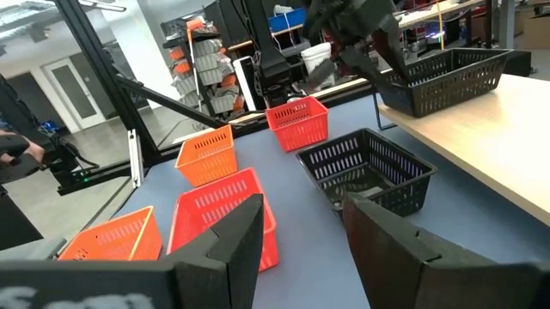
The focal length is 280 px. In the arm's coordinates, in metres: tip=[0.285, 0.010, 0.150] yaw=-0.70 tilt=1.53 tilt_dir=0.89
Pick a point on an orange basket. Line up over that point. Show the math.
Orange basket: pixel (125, 239)
Going straight down, the gripper lands: below the picture
Error right in the picture ≈ -0.275 m
Error up in the picture ≈ 0.216 m
Picture right, in the arm's axes = (cos(yaw), sin(yaw)) = (cos(-0.70), sin(-0.70)) = (0.765, -0.644)
Picture up, in the arm's axes = (-sin(yaw), cos(yaw)) = (0.644, 0.765)
Move = error right × picture right + error up × picture up = -0.275 × (0.765, -0.644) + 0.216 × (0.644, 0.765) = (-0.071, 0.342) m
Target = tip + move = (0.285, 0.010) + (-0.071, 0.342) = (0.214, 0.352) m
Distance to move = √((-0.071)² + 0.342²) = 0.349 m
Lined up to begin with (within 0.02 m)? 0.349 ≥ 0.02, so no
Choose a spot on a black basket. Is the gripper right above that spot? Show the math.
Black basket: pixel (357, 163)
Going straight down, the gripper lands: below the picture
Error right in the picture ≈ 0.070 m
Error up in the picture ≈ 0.285 m
Picture right, in the arm's axes = (cos(yaw), sin(yaw)) = (cos(-0.70), sin(-0.70)) = (0.765, -0.644)
Picture up, in the arm's axes = (-sin(yaw), cos(yaw)) = (0.644, 0.765)
Move = error right × picture right + error up × picture up = 0.070 × (0.765, -0.644) + 0.285 × (0.644, 0.765) = (0.237, 0.173) m
Target = tip + move = (0.285, 0.010) + (0.237, 0.173) = (0.522, 0.183) m
Distance to move = √(0.237² + 0.173²) = 0.293 m
Lined up (within 0.02 m)? 0.293 ≥ 0.02, so no
